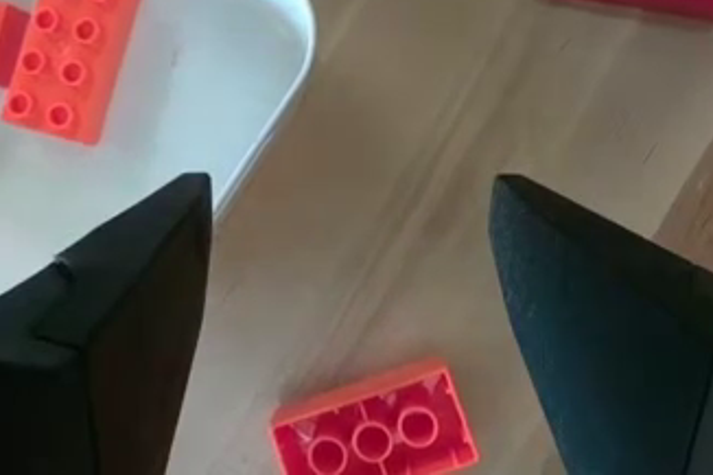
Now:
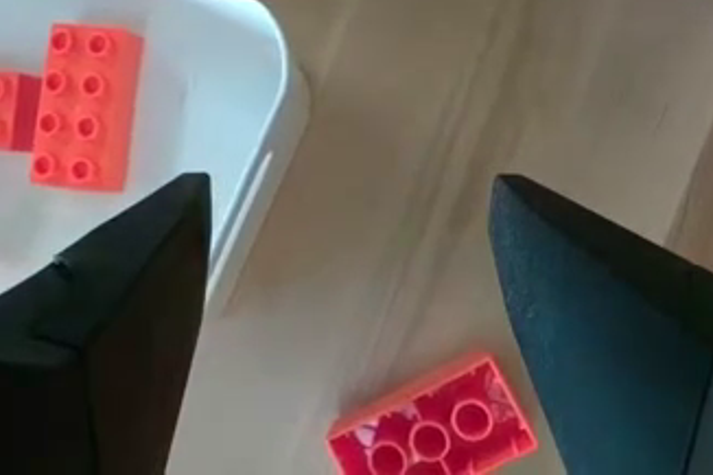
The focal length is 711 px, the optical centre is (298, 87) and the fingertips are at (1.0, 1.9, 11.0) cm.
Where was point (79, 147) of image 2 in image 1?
[61, 92]
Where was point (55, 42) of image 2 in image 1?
out of view
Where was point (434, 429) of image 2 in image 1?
[379, 431]
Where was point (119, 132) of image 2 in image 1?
[104, 84]
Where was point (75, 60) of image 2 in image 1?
[71, 1]
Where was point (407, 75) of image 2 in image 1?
[408, 77]
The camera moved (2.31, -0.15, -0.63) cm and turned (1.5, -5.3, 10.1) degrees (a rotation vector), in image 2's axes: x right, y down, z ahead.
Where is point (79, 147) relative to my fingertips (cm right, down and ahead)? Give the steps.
Same point in image 1: (61, 92)
Lens distortion: small
Corrected for the turn = (61, 92) rotated by (-1.5, 5.3, -10.1) degrees = (138, 145)
Disparity in x = 138 - 79 = 59 px
Pixels from centre = 138 - 298 = -160 px
Depth = (focal length × move right - pixels from centre × move ahead) / disparity = (711 × 2.31 - (-160) × (-0.63)) / 59 = (1642.41 - 100.8) / 59 = 1541.61 / 59 = 26.1 cm
Right of the camera = (x - centre x) × depth / focal length = (79 - 298) × 26.1 / 711 = -8.0 cm
Down from the camera = (y - centre y) × depth / focal length = (147 - 87) × 26.1 / 711 = 2.2 cm
Offset = (right, down, depth) - fingertips = (-8.0, 2.2, 26.1) - (1.0, 1.9, 11.0) = (-9.0, 0.3, 15.1) cm
Between the fingers? no
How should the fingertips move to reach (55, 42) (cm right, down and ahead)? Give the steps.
Same point in image 1: out of view, so can't triangulate
Depth by eye ≈ 27.3 cm
Right of the camera = (x - centre x) × depth / focal length = (55 - 298) × 27.3 / 711 = -9.3 cm
Down from the camera = (y - centre y) × depth / focal length = (42 - 87) × 27.3 / 711 = -1.7 cm
Offset = (right, down, depth) - fingertips = (-9.3, -1.7, 27.3) - (1.0, 1.9, 11.0) = (-10.3, -3.6, 16.3) cm
Between the fingers? no
